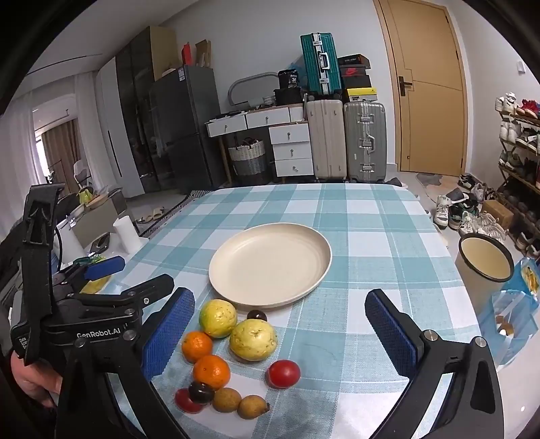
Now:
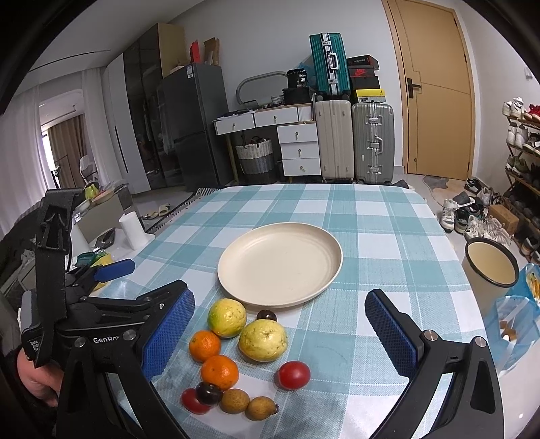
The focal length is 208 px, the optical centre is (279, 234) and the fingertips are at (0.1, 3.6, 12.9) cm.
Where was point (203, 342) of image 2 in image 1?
[194, 342]
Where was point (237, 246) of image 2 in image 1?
[228, 247]
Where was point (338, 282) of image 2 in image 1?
[327, 281]
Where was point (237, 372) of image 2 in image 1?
[228, 372]
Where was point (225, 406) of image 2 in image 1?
[217, 405]
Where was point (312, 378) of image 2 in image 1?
[302, 376]
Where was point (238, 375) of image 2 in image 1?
[230, 374]
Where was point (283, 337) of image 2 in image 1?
[272, 336]
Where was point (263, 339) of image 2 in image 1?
[252, 338]
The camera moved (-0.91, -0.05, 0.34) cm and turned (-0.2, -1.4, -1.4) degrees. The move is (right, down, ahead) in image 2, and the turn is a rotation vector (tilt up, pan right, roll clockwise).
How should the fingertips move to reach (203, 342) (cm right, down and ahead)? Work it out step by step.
Same point in image 1: (194, 342)
Lens distortion: too large to triangulate
Depth by eye ~ 19.2 cm
Right of the camera ~ -8.3 cm
Down from the camera ~ 11.7 cm
Offset = (right, down, depth) - fingertips = (-8.3, 11.7, 19.2) - (0.1, 3.6, 12.9) = (-8.4, 8.1, 6.3) cm
Between the fingers? no
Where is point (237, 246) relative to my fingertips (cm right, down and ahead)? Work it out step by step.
Same point in image 1: (228, 247)
Lens distortion: small
Without the rotation = (228, 247) rotated by (0.2, 1.4, 1.4) degrees = (233, 245)
Shift in x = 233 - 237 = -4 px, too small to triangulate
Depth by eye ~ 36.7 cm
Right of the camera ~ -7.6 cm
Down from the camera ~ 2.1 cm
Offset = (right, down, depth) - fingertips = (-7.6, 2.1, 36.7) - (0.1, 3.6, 12.9) = (-7.7, -1.5, 23.8) cm
Between the fingers? no
